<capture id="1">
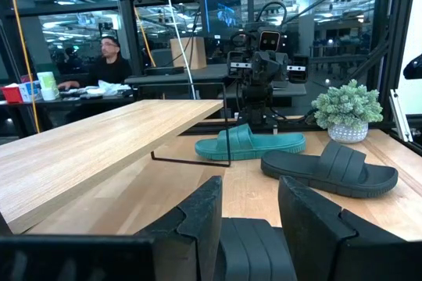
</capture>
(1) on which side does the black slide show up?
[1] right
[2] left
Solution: 1
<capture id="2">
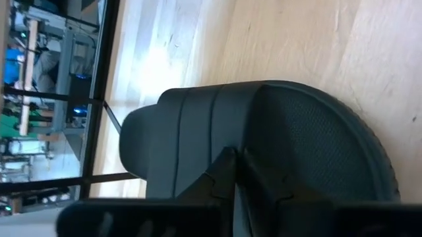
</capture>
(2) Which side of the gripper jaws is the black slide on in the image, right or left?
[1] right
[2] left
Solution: 1
